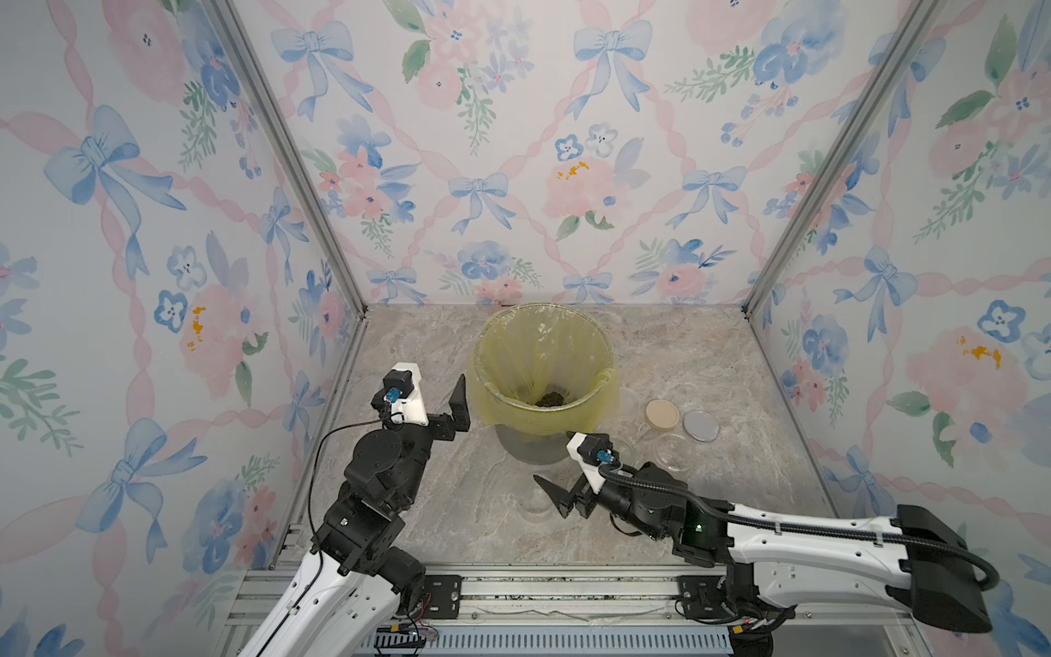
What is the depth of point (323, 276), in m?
1.08
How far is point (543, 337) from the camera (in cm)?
87.4
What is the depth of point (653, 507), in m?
0.52
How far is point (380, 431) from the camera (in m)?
0.50
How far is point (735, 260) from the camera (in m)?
1.15
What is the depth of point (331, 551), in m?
0.48
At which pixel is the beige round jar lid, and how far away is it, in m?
(660, 413), 0.992 m
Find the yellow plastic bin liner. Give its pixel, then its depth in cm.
(558, 359), 89.6 cm
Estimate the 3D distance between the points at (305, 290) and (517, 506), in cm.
71.8
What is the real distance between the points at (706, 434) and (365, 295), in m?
1.02
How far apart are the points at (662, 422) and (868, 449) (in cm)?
40.3
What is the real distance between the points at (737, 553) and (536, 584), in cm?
41.1
